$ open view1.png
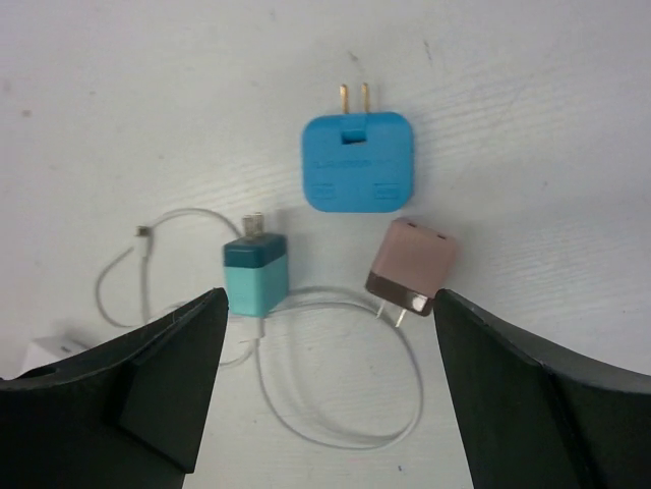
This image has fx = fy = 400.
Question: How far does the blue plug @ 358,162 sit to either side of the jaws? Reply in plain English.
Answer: For the fingers to line up with the blue plug @ 358,162, the hand should shift 1.5 centimeters right.

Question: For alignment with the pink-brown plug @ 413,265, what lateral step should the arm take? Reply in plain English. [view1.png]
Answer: The sideways correction needed to align the end effector with the pink-brown plug @ 413,265 is 4.5 centimeters right.

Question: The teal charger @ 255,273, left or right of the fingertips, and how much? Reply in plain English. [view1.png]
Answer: The left/right gap between the gripper fingers and the teal charger @ 255,273 measures 4.5 centimeters left.

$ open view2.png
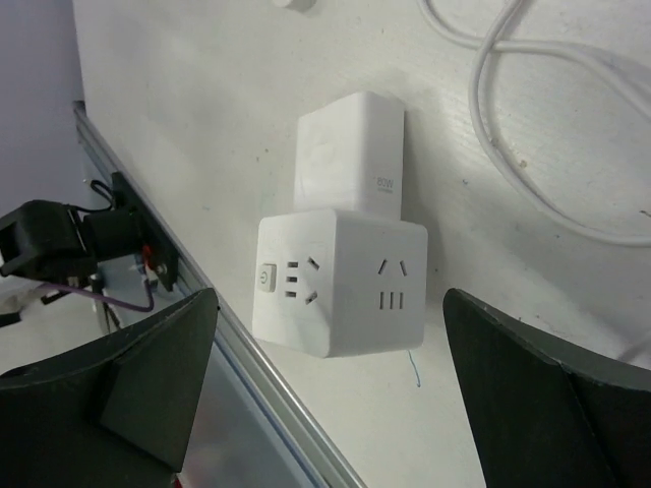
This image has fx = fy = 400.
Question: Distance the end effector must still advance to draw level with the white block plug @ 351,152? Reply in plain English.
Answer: Counting only the direction the gripper points, the white block plug @ 351,152 is ahead of the jaw tips by 6.5 centimeters.

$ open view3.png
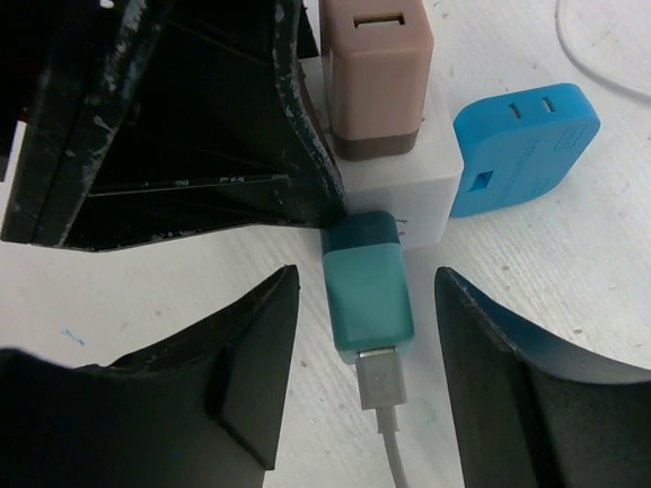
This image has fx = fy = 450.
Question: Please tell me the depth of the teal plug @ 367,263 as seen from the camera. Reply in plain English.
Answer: From where the picture was taken, the teal plug @ 367,263 is about 14.0 centimeters away.

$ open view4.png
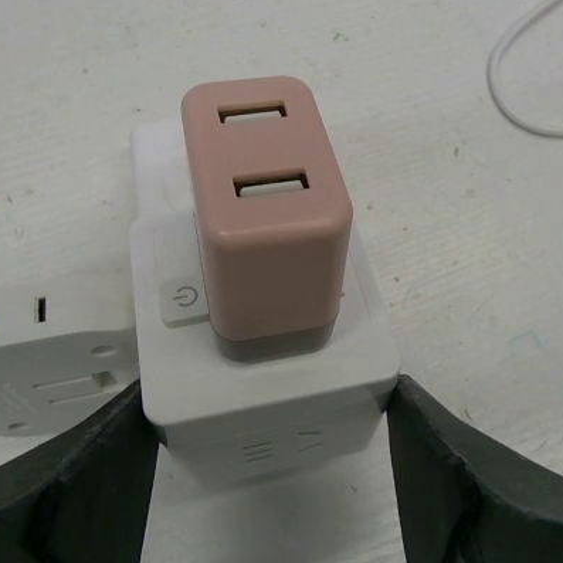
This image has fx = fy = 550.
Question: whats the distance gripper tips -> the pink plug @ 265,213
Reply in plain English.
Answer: The separation between the fingertips and the pink plug @ 265,213 measures 7.0 centimeters.

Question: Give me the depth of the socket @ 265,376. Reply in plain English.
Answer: The estimated depth of the socket @ 265,376 from the camera is 11.9 centimeters.

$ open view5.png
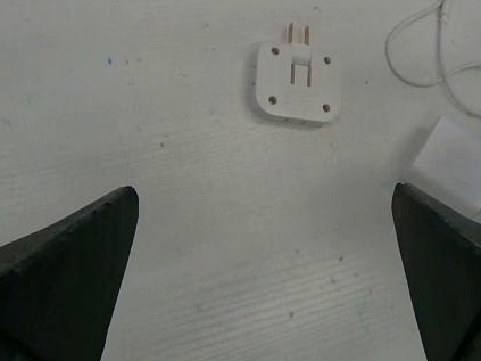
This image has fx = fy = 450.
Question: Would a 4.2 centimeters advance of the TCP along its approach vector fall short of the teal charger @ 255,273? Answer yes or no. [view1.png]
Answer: Yes

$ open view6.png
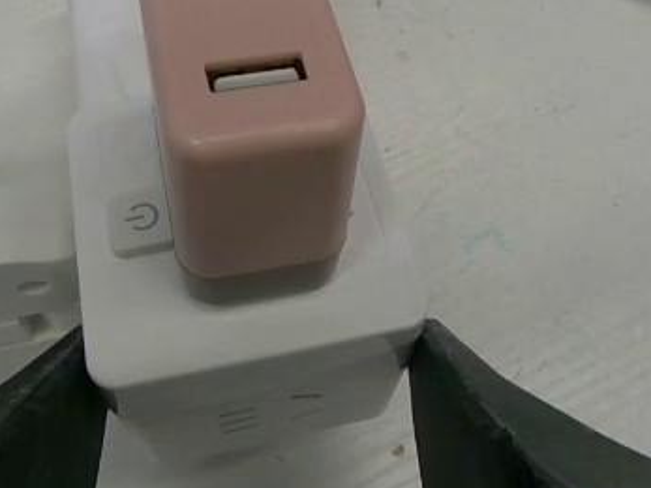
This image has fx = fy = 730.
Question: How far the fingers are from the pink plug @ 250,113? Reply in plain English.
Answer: The distance from the fingertips to the pink plug @ 250,113 is 6.9 centimeters.

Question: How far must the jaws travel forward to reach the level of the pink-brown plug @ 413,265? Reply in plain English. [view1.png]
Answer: The forward offset of the pink-brown plug @ 413,265 from the gripper's fingertips along the tool axis is 5.3 centimeters.

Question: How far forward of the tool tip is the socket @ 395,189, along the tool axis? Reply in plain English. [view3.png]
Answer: The approach depth from the fingertips to the socket @ 395,189 is about 1.6 centimeters.

